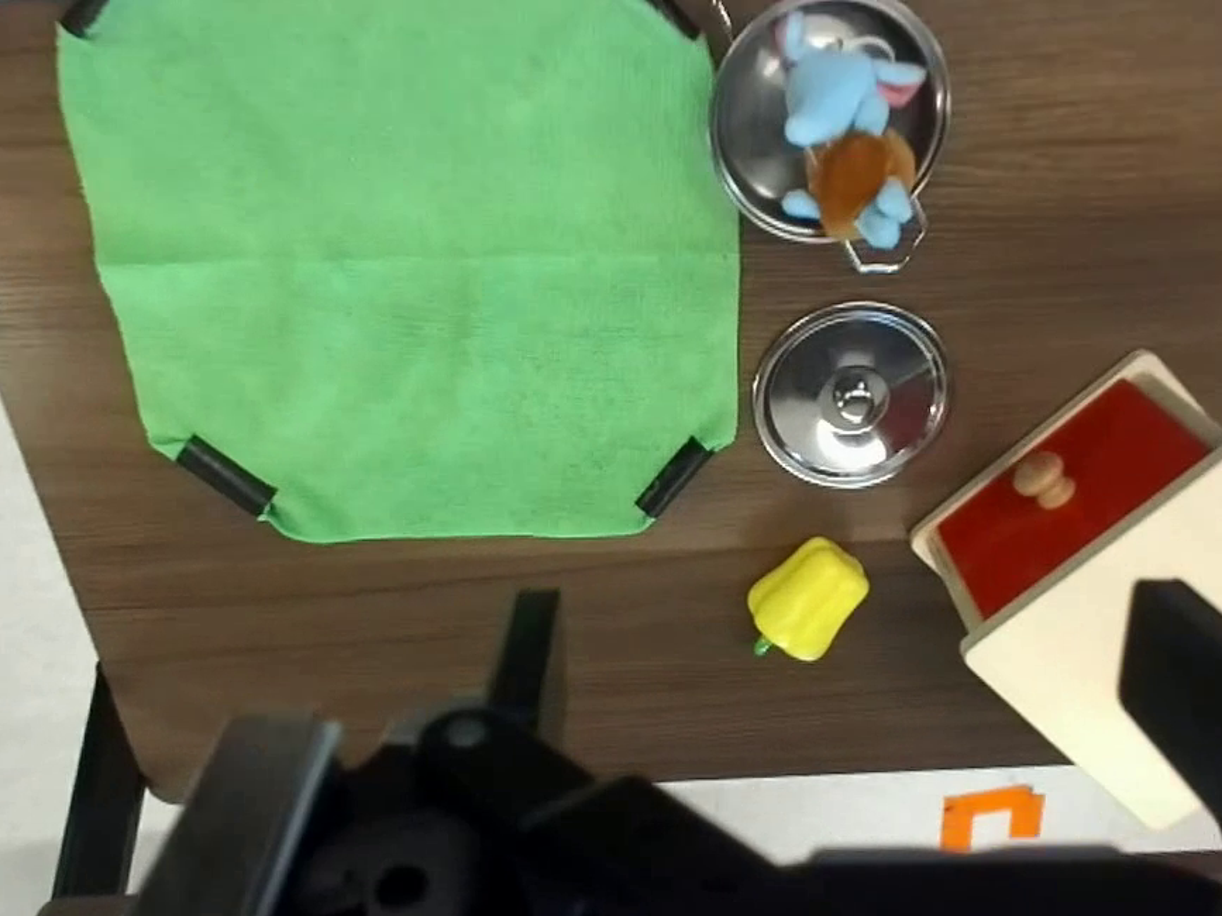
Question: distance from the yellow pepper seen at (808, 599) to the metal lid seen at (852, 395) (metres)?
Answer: Close to 0.105 metres.

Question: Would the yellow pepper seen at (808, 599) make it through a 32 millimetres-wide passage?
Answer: No

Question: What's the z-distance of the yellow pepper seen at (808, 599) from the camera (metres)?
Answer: Close to 0.523 metres.

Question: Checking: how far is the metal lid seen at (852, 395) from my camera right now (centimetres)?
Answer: 50.8 centimetres or so.

